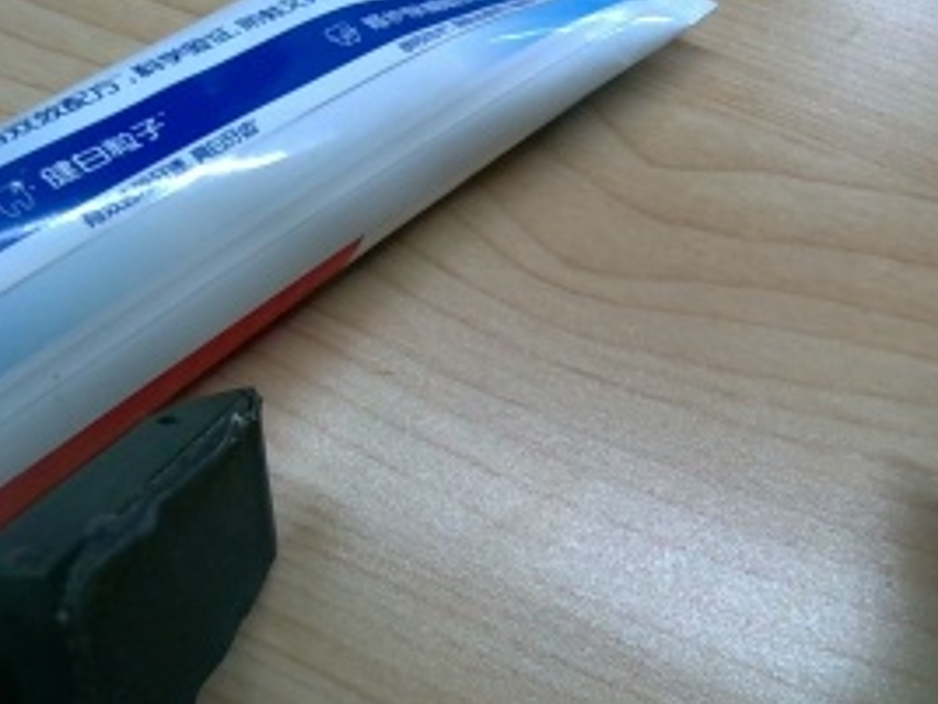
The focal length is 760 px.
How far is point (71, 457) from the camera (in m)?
0.091
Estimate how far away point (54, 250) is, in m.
0.086
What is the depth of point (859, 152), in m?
0.130
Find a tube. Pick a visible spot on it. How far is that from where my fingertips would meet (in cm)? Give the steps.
Where the fingertips would meet: at (611, 422), depth ≈ 11.2 cm
Tube: at (194, 152), depth ≈ 9.5 cm
Ahead = object depth - fingertip depth = 9.5 - 11.2 = -1.7 cm
Right of the fingertips ≈ -5.4 cm
Down from the fingertips ≈ -3.5 cm
Total distance = sqrt(ahead^2 + right^2 + down^2) = sqrt((-1.7)^2 + (-5.4)^2 + (-3.5)^2) = 6.7 cm
